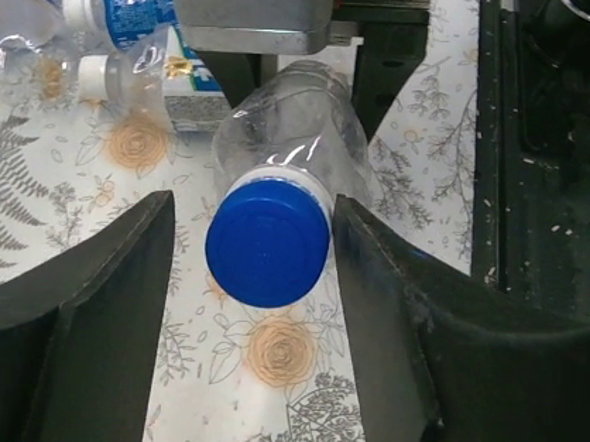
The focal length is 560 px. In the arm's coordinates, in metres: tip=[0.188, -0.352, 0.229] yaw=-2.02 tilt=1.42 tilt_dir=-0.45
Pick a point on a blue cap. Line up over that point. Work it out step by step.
Blue cap: pixel (267, 235)
Going straight down, the gripper lands at: (259, 353)
Gap right in the image ≈ 0.003 m
Gap up in the image ≈ -0.012 m, after correcting for the viewing angle (in raw pixels, the point is above the landing spot)
Image right, in the arm's axes = (cos(yaw), sin(yaw)) = (cos(-2.02), sin(-2.02)) = (-0.434, -0.901)
Image up, in the arm's axes = (-sin(yaw), cos(yaw)) = (0.901, -0.434)
Move = gap right × image right + gap up × image up = 0.003 × (-0.434, -0.901) + (-0.012) × (0.901, -0.434) = (-0.012, 0.003) m
New position = tip + move = (0.188, -0.352) + (-0.012, 0.003) = (0.176, -0.349) m
Length of the move = √((-0.012)² + 0.003²) = 0.012 m
Lined up before moving (within 0.02 m)? 0.012 < 0.02, so yes
